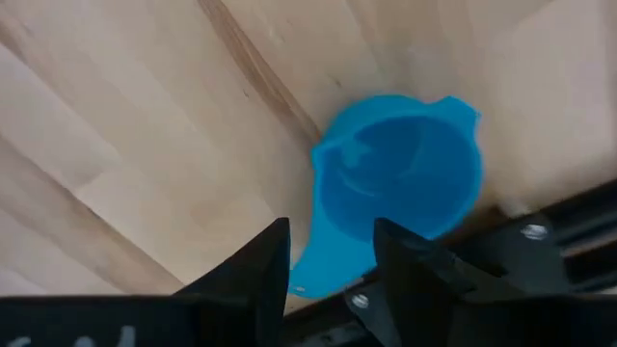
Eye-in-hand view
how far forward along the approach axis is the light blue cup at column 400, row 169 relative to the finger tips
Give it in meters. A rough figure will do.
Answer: About 0.06 meters.
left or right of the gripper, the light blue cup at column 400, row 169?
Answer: Right.
